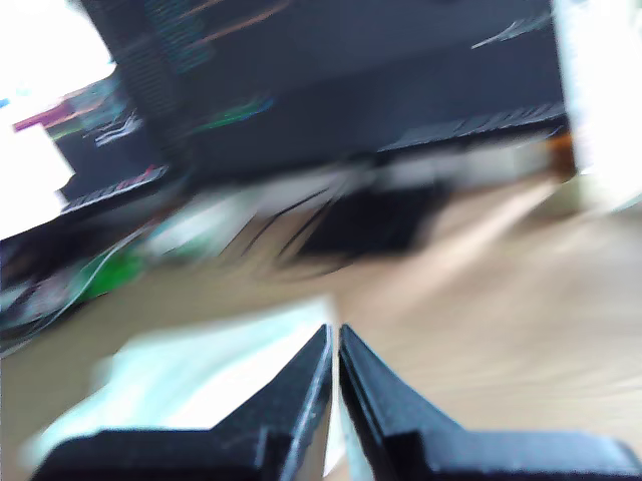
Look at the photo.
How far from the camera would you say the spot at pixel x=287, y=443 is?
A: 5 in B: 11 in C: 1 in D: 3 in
D
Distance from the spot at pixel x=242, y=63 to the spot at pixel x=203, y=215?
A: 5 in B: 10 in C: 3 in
B
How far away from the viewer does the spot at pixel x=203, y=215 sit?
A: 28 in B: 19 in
A
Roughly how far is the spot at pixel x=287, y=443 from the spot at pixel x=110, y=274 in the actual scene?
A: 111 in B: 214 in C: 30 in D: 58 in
C
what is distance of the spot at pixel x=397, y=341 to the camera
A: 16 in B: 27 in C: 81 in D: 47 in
A
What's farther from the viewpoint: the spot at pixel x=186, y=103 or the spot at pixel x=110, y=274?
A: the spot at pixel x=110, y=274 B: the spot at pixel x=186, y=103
A
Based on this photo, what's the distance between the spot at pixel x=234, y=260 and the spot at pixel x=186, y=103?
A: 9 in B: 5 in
A
